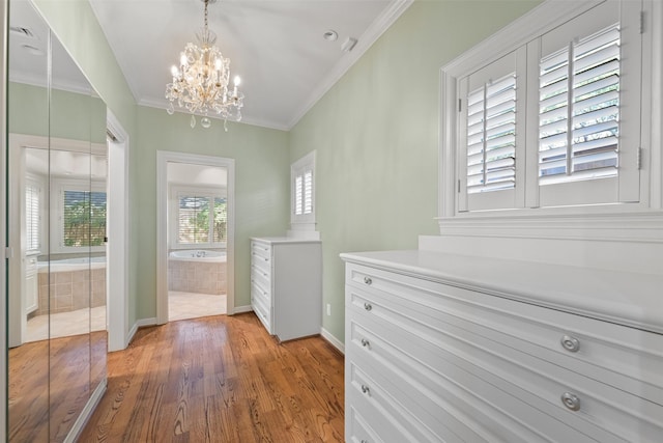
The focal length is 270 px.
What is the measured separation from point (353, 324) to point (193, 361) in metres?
1.88

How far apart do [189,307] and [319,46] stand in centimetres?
387

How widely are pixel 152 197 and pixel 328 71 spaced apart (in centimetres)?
254

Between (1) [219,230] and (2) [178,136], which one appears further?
(1) [219,230]

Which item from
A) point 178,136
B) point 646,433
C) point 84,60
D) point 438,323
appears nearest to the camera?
point 646,433

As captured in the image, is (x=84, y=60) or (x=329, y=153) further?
(x=329, y=153)

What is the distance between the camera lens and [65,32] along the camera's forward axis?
1517mm

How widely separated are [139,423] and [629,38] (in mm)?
2964

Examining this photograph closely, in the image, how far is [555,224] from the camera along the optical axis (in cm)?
101

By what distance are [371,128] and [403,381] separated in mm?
1813

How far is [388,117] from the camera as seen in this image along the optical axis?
6.54 feet

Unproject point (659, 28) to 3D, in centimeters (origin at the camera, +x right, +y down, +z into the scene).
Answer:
(98, -58, 80)

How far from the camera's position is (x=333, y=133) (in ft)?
9.25

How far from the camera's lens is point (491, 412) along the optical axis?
758 mm

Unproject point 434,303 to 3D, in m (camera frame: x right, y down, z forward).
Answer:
(0.36, 0.28, 0.92)

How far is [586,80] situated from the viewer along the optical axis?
95 cm

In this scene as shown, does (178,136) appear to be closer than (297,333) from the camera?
No

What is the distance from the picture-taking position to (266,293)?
9.82 ft

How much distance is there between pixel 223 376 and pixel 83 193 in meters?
1.66

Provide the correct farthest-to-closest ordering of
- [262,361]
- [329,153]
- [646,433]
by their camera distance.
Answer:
1. [329,153]
2. [262,361]
3. [646,433]

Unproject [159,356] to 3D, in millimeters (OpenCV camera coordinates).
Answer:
(-1628, 1271, 2516)

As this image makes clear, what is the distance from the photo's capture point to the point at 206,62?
2.01 metres

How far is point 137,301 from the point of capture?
3154mm
